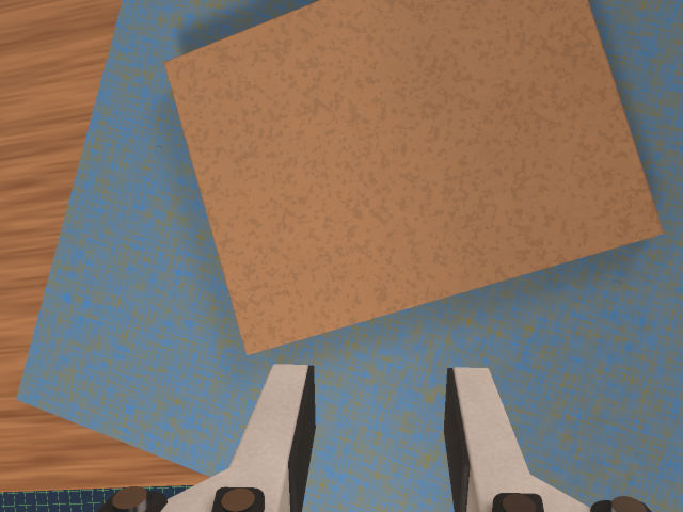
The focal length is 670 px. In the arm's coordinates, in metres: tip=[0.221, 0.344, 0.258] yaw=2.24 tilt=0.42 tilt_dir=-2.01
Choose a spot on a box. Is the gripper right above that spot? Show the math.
Box: at (404, 155)
Where the gripper would land: (466, 307)
Gap right in the picture: about -0.032 m
Gap up in the picture: about 0.082 m
Picture right, in the arm's axes = (cos(yaw), sin(yaw)) = (cos(2.24), sin(2.24)) = (-0.620, 0.784)
Picture up, in the arm's axes = (-sin(yaw), cos(yaw)) = (-0.784, -0.620)
Move = gap right * picture right + gap up * picture up = -0.032 * (-0.620, 0.784) + 0.082 * (-0.784, -0.620) = (-0.044, -0.076) m
Target = tip + move = (0.221, 0.344) + (-0.044, -0.076) = (0.177, 0.268) m
Length of the move = sqrt((-0.044)^2 + (-0.076)^2) = 0.088 m
Lined up (within 0.02 m)? 0.088 >= 0.02, so no
